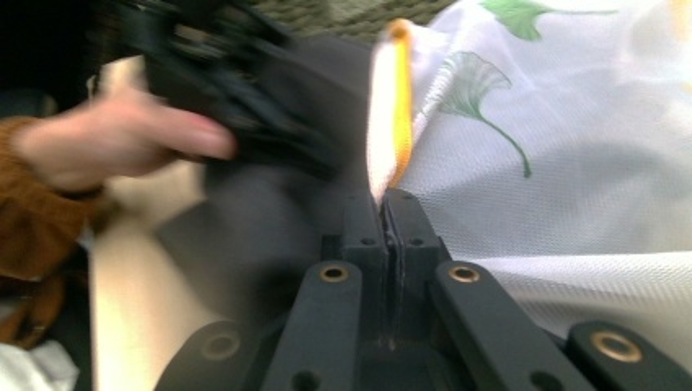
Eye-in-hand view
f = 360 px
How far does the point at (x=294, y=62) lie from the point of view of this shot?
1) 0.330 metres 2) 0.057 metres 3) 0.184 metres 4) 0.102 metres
3
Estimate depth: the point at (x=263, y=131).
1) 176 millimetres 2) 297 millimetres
1
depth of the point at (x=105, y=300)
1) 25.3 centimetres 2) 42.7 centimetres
1
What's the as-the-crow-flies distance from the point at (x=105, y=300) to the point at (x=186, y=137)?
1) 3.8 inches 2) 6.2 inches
2
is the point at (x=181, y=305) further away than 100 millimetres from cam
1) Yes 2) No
1
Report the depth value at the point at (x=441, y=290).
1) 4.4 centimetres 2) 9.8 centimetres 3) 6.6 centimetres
3
